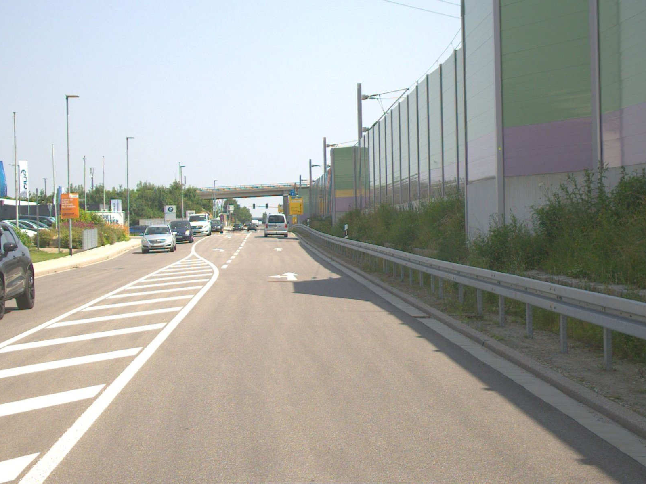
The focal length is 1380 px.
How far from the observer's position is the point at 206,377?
13.2m

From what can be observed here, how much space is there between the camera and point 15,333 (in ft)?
64.0

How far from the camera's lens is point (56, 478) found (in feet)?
26.8

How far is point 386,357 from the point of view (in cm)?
1549

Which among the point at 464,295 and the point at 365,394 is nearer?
the point at 365,394

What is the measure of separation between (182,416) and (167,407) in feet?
1.60

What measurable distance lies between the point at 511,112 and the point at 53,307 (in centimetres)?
1030

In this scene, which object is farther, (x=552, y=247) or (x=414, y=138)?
(x=414, y=138)

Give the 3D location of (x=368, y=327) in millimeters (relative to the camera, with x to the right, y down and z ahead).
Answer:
(635, 1204, 19609)

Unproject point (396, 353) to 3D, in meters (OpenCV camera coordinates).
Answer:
(0.84, 1.27, 15.99)

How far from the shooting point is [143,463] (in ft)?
28.4

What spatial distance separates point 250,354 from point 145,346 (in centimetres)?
161

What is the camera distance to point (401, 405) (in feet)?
37.3

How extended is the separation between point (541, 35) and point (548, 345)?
12764 millimetres

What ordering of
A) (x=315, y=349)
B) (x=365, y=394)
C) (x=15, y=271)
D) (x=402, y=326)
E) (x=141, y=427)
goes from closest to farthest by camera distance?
(x=141, y=427) < (x=365, y=394) < (x=315, y=349) < (x=402, y=326) < (x=15, y=271)

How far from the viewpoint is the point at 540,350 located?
619 inches

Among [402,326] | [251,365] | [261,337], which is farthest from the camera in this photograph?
[402,326]

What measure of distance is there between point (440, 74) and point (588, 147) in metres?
25.5

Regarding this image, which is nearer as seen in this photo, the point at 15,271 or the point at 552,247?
the point at 15,271

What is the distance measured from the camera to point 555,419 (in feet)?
35.6

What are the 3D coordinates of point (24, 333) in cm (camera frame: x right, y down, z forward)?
(-418, 127, 1932)

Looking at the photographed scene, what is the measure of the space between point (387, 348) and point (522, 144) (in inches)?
506

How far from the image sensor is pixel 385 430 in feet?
33.2
